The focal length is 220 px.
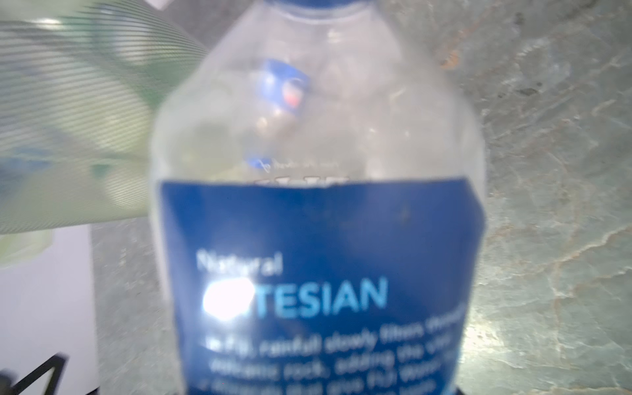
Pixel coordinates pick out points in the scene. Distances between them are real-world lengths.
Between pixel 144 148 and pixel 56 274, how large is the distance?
0.610 metres

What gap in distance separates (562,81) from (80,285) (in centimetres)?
92.0

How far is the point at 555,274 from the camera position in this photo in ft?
0.559

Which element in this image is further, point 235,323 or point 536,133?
point 536,133

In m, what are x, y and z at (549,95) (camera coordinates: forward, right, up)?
(0.174, 0.181, 0.070)

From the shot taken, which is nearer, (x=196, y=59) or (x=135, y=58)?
(x=135, y=58)

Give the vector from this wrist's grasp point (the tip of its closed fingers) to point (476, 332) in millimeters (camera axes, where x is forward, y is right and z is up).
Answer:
(98, 136, -65)

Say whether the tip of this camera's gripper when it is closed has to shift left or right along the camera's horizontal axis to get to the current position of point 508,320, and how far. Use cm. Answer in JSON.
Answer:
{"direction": "right", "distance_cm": 15.6}

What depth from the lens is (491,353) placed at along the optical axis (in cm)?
18.7

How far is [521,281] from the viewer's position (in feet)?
0.588

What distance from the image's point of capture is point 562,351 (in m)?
0.168

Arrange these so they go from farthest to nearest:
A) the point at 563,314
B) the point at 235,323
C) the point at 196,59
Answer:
1. the point at 196,59
2. the point at 563,314
3. the point at 235,323

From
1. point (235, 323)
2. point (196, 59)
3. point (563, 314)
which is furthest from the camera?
point (196, 59)

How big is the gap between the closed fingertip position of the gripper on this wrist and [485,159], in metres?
0.189

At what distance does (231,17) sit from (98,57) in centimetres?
24.8

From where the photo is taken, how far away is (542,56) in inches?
6.96

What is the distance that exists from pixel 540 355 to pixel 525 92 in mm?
196

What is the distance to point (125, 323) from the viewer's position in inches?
17.98

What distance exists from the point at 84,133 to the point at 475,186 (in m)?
0.305

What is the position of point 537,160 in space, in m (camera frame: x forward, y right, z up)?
(0.177, 0.174, 0.022)

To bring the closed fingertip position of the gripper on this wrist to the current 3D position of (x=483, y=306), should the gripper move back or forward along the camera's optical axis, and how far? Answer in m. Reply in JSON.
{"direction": "forward", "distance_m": 0.096}

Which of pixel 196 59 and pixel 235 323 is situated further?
pixel 196 59

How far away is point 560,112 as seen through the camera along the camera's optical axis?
17.1 centimetres

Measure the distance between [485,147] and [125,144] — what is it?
30.0 centimetres

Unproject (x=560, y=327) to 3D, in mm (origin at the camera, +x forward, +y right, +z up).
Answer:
(169, 183, -98)

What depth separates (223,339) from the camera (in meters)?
0.066

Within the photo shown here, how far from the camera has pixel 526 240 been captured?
0.178m
